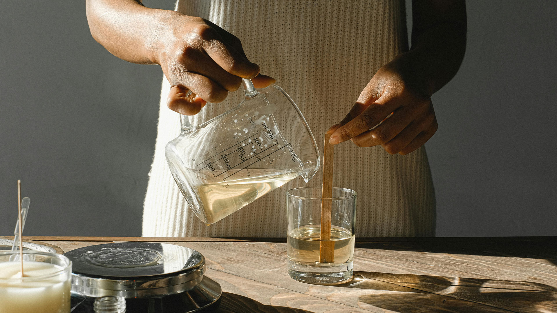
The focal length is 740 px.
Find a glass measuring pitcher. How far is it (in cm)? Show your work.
Location: (242, 153)
Edge pixels: (179, 186), (305, 120)
Span in pixels = √((305 - 179)² + (186 - 120)²) = 142 px
Physical span ≈ 13.4 cm
Depth = focal length · physical span / span in pixels = 740 · 13.4 / 142 = 69.8 cm
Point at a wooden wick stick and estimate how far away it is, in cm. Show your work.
Location: (327, 205)
Edge pixels: (326, 262), (328, 134)
Span in pixels = √((328 - 326)² + (262 - 134)²) = 128 px
Physical span ≈ 12.7 cm
Depth = focal length · physical span / span in pixels = 740 · 12.7 / 128 = 73.4 cm
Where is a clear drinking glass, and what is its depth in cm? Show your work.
Location: (312, 235)
Edge pixels: (320, 187), (321, 284)
Span in pixels = √((321 - 320)² + (284 - 187)²) = 97 px
Physical span ≈ 9.8 cm
Depth = focal length · physical span / span in pixels = 740 · 9.8 / 97 = 74.8 cm
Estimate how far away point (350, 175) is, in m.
1.031
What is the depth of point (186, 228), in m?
1.003
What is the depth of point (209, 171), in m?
0.686
